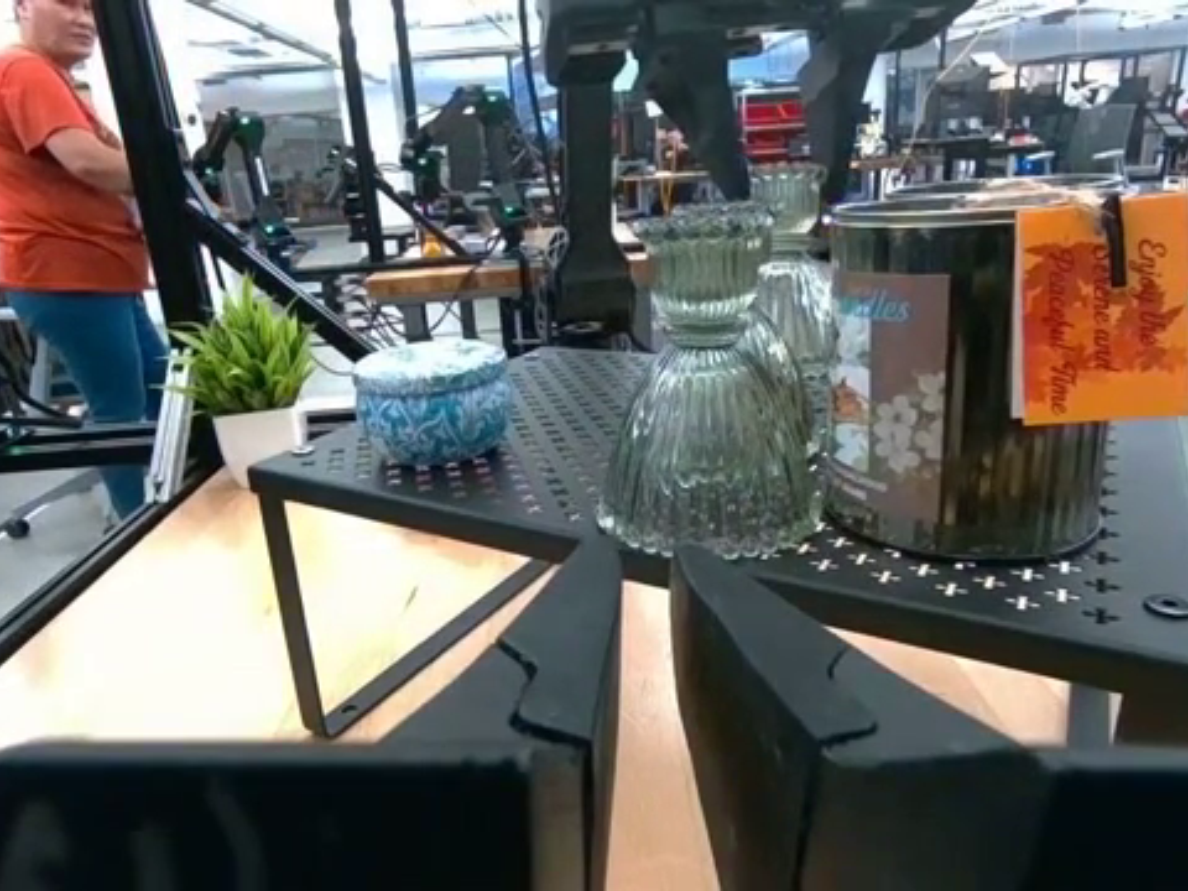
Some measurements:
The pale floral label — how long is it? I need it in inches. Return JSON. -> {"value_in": 2.7}
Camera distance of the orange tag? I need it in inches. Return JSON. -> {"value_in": 7.2}
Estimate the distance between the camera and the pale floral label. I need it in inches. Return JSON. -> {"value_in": 8.1}
